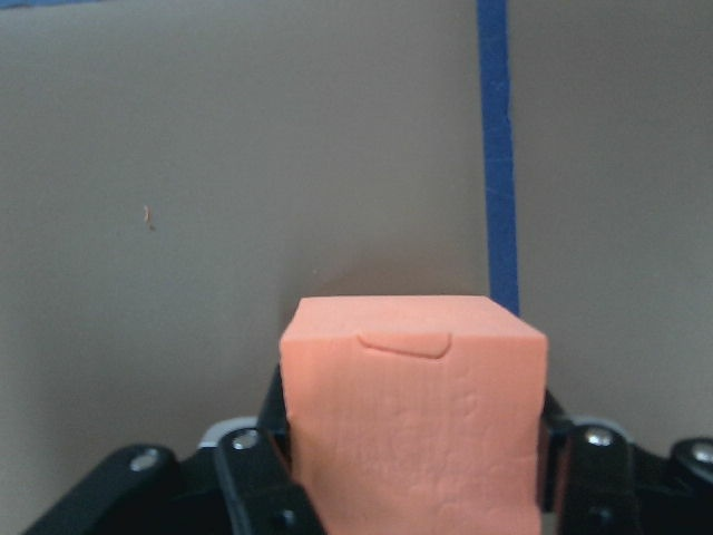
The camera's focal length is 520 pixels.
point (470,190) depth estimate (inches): 6.8
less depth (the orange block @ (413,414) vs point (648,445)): orange block @ (413,414)
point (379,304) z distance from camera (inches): 6.0
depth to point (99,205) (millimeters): 166
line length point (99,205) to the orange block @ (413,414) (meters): 0.120
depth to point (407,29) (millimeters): 169
